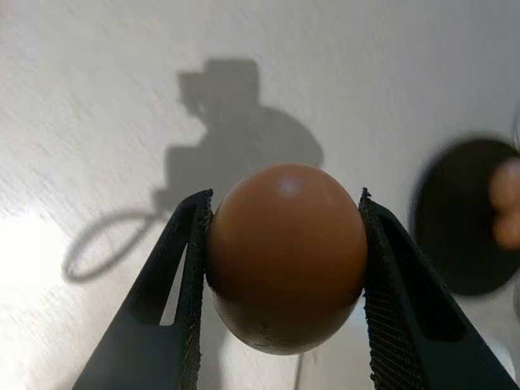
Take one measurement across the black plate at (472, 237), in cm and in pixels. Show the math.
Physical size ≈ 17.9 cm
Endpoints: (462, 141), (479, 294)
Size in pixels = √((479 - 462)² + (294 - 141)²) = 154 px
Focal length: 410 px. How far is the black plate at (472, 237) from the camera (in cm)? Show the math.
Distance = focal length × physical size / size in pixels = 410 × 17.9 / 154 = 47.7 cm
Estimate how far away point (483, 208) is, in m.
0.473
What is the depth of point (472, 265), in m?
0.476
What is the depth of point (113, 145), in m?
0.360
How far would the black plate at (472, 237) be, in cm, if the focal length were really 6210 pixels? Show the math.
Distance = focal length × physical size / size in pixels = 6210 × 17.9 / 154 = 721.8 cm
